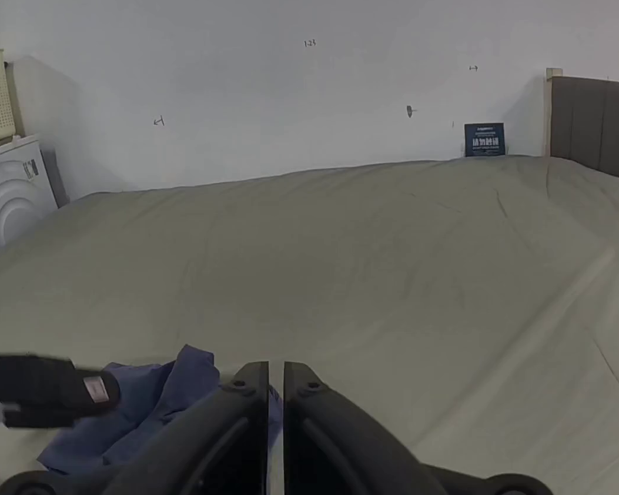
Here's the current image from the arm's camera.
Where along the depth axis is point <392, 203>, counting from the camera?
0.793 m.
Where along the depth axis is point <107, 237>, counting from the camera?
0.791 m.
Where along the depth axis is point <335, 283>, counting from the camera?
0.532 m.
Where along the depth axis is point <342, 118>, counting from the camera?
1.153 m.
